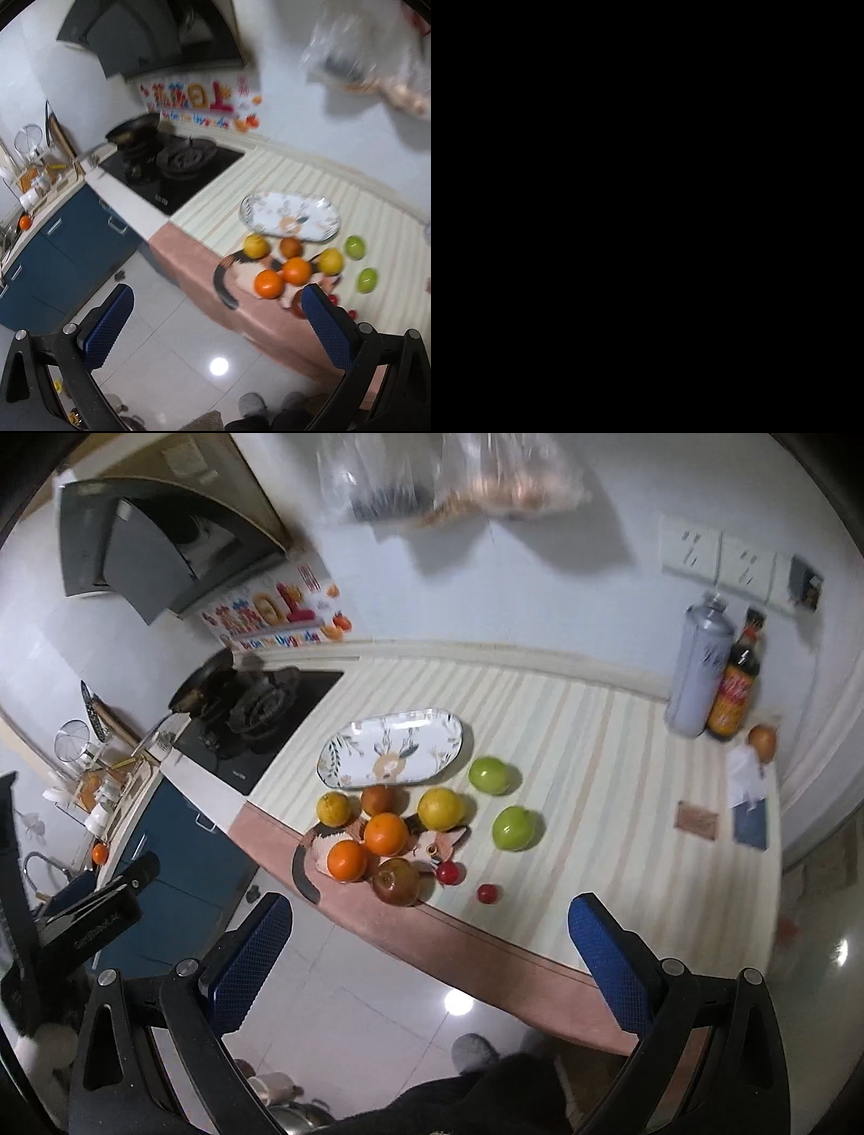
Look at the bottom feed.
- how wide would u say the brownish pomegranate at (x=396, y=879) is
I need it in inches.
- Approx. 2.6 in
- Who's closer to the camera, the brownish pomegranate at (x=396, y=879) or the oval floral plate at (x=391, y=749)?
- The brownish pomegranate
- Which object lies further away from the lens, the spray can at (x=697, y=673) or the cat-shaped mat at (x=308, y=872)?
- The cat-shaped mat
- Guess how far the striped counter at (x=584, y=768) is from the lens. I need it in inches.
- Approx. 18.6 in
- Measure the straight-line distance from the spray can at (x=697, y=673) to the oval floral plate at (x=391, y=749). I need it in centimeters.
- Approx. 53.2 cm
